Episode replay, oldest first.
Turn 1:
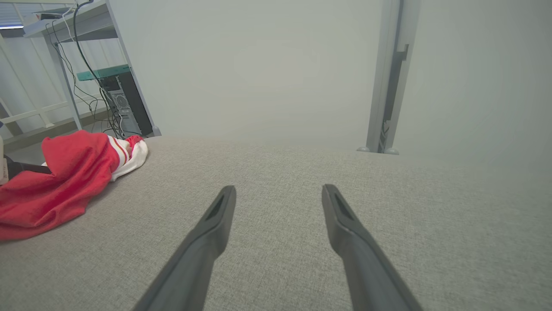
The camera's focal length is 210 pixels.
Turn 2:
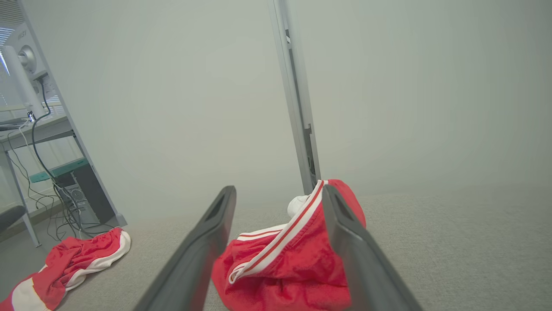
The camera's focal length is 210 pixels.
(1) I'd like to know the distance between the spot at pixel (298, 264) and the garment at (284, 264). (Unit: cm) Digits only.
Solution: 1.4
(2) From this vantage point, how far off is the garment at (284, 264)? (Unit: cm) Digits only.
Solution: 21.7
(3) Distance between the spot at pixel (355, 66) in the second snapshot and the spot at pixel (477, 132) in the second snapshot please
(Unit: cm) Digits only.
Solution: 40.2
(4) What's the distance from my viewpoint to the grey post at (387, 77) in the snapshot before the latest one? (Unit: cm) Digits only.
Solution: 51.9
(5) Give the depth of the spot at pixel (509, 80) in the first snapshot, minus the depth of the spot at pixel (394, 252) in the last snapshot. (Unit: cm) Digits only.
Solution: 12.9
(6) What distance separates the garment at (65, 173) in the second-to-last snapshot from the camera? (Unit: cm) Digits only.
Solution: 24.9
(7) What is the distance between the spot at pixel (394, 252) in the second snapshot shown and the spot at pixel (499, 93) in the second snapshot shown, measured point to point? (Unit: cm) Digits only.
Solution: 61.6
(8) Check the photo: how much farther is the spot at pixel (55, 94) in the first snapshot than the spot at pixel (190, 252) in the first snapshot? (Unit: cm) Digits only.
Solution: 190.5
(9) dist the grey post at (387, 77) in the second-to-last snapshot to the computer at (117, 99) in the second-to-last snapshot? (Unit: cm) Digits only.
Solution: 178.4
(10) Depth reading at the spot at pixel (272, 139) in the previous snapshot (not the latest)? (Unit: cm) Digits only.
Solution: 75.0
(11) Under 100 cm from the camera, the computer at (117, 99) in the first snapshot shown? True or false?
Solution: false
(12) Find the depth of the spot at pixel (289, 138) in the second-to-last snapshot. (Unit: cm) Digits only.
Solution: 71.8
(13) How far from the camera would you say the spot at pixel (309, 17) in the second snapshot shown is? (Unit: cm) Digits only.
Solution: 59.8
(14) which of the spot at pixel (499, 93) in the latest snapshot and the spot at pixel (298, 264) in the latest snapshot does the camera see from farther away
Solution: spot at pixel (499, 93) in the latest snapshot
